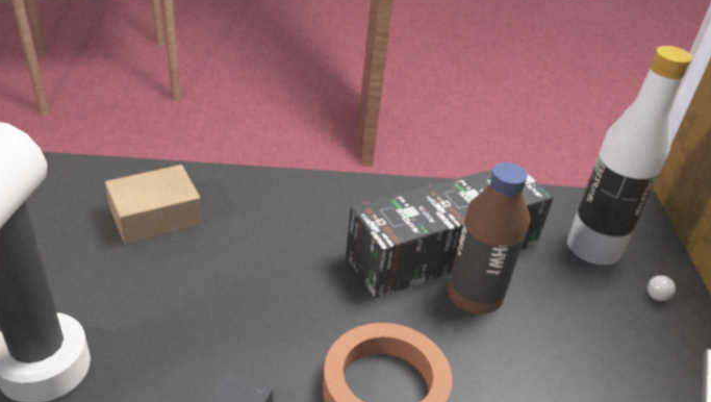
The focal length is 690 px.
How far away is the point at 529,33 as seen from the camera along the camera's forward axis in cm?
274.6

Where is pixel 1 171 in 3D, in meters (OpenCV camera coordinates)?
(-0.222, -0.019, 0.436)

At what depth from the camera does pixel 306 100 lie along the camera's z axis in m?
2.210

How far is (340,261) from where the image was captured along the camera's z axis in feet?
2.324

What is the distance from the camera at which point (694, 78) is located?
48.34 inches

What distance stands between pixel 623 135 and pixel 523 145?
148.1cm

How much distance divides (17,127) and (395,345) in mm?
1709

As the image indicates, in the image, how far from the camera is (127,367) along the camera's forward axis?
1.921 ft

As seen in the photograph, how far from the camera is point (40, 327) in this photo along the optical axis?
522 millimetres

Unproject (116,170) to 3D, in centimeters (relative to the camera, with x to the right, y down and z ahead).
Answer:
(-27.4, -3.5, 79.5)

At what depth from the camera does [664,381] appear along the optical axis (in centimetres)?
62.2

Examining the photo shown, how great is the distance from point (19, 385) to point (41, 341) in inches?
1.58

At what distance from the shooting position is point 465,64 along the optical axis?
249.9cm

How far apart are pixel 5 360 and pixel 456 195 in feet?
1.411

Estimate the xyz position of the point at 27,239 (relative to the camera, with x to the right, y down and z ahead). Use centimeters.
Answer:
(-22.7, 2.6, 47.8)

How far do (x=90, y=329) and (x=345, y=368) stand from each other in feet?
0.755

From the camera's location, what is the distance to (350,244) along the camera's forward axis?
696 millimetres

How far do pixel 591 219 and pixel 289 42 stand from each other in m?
1.955
